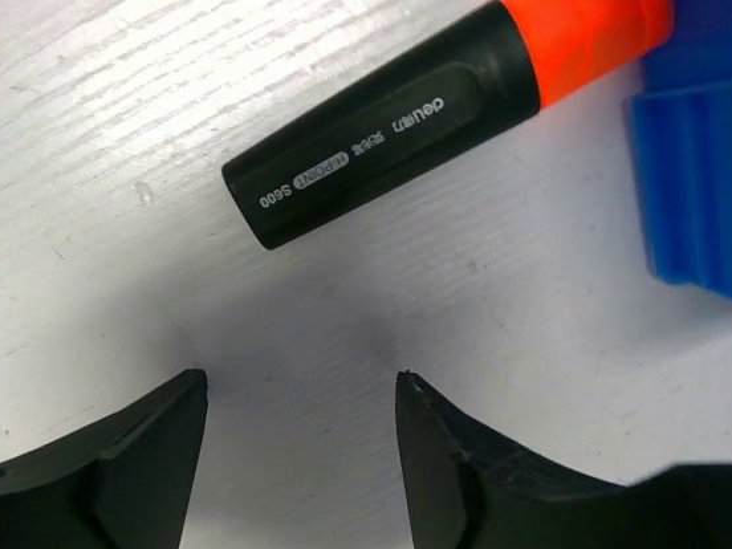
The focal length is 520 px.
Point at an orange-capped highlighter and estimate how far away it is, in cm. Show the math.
Location: (515, 56)
Edge pixels: (421, 44), (478, 144)
Apparent size = sqrt((478 - 421)^2 + (144 - 44)^2) = 115 px
Physical size: about 2.6 cm
Depth = focal length * physical size / apparent size = 520 * 2.6 / 115 = 11.8 cm
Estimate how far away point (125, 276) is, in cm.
13.8
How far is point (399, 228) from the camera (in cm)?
13.9
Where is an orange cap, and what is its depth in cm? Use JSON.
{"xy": [580, 40], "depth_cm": 11.1}
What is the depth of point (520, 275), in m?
0.146
